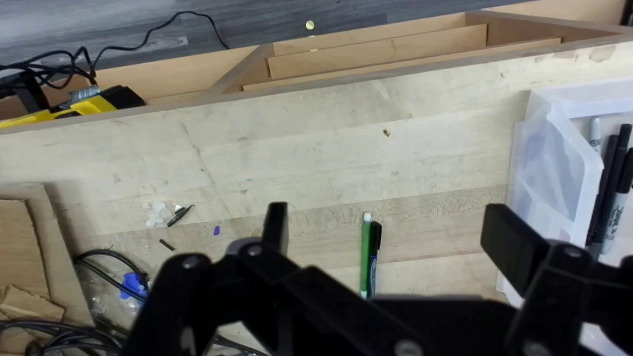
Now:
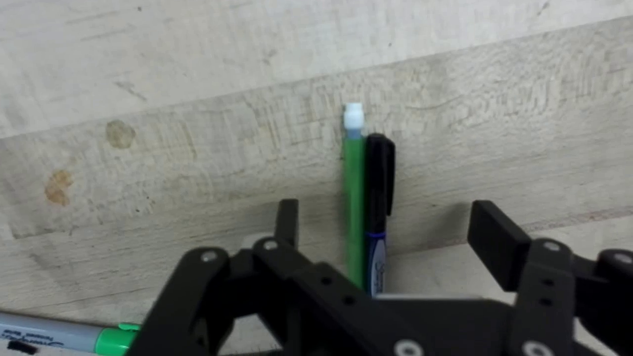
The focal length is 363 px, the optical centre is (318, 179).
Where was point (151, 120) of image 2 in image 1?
[295, 213]
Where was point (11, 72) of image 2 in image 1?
[251, 197]
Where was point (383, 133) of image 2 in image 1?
[377, 221]
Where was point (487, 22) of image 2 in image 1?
[414, 189]
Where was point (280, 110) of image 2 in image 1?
[341, 212]
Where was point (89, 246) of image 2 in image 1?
hidden
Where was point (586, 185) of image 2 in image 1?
[455, 241]
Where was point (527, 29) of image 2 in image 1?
[428, 192]
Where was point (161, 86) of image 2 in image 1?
[301, 203]
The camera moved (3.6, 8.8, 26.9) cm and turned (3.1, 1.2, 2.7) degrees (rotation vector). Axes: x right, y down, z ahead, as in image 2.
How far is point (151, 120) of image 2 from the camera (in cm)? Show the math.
Same point in image 1: (295, 213)
Lens distortion: small
With the camera's turn undone = (295, 213) rotated by (-3.1, -1.2, -2.7) degrees = (289, 234)
Parallax in x = 289 - 151 = 138 px
Pixels from centre = 289 - 318 = -29 px
Depth = (focal length * move right - pixels from centre * move ahead) / parallax = (363 * 3.6 - (-29) * 26.9) / 138 = (1306.8 - (-780.1)) / 138 = 2086.9 / 138 = 15.1 cm
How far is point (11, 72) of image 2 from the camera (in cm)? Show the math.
Same point in image 1: (251, 197)
Lens distortion: small
With the camera's turn undone = (251, 197) rotated by (-3.1, -1.2, -2.7) degrees = (244, 220)
Parallax in x = 244 - 11 = 233 px
Pixels from centre = 244 - 318 = -74 px
Depth = (focal length * move right - pixels from centre * move ahead) / parallax = (363 * 3.6 - (-74) * 26.9) / 233 = (1306.8 - (-1990.6)) / 233 = 3297.4 / 233 = 14.2 cm
